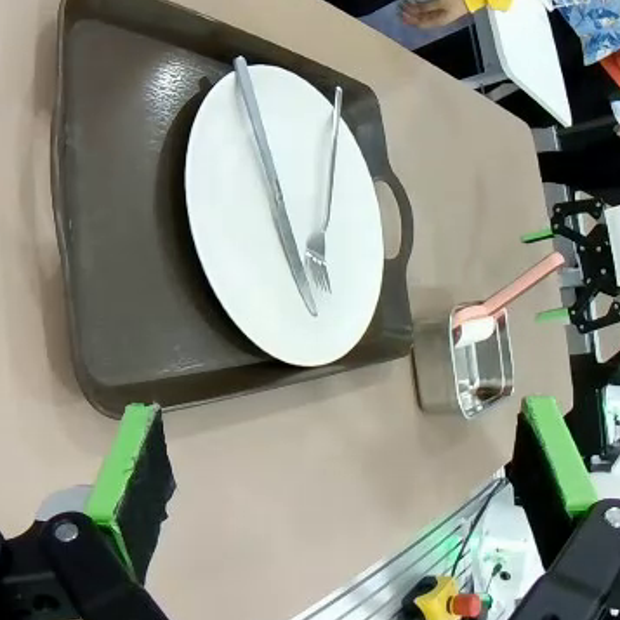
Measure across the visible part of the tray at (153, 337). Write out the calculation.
Real size ≈ 28.1 cm
Opposite edges: (208, 18), (255, 390)
Size in the image = √((255 − 208)² + (390 − 18)²) = 375 px
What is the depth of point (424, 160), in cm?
79.2
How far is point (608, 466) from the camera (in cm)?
195.7
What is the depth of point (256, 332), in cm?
45.7
